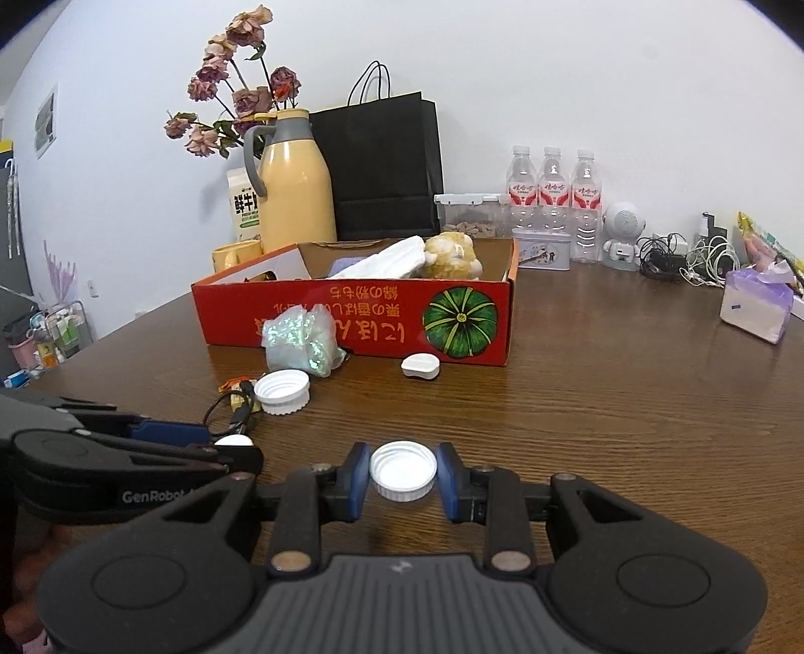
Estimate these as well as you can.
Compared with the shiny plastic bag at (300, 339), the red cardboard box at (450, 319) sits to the right in the photo.
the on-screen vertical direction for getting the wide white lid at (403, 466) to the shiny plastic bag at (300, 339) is up
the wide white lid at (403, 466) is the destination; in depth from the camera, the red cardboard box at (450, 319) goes closer
